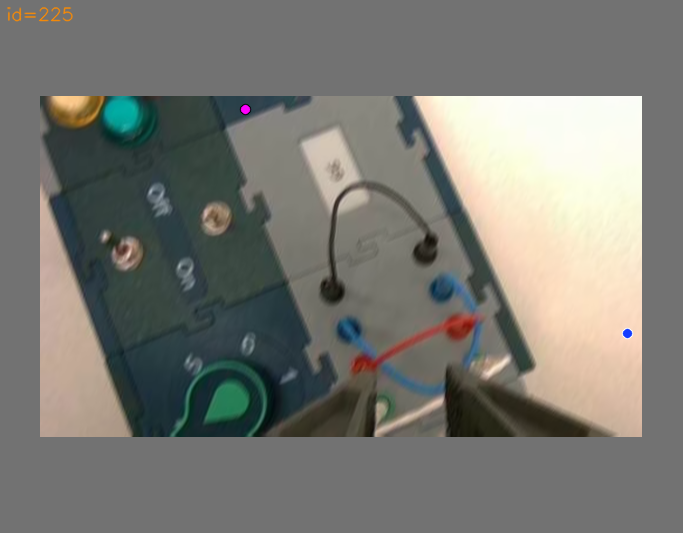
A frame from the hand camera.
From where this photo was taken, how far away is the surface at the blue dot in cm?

It's 34.9 cm away.

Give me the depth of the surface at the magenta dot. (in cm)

Maybe 30.5 cm.

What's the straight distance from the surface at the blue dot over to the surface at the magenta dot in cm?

roughly 30.6 cm

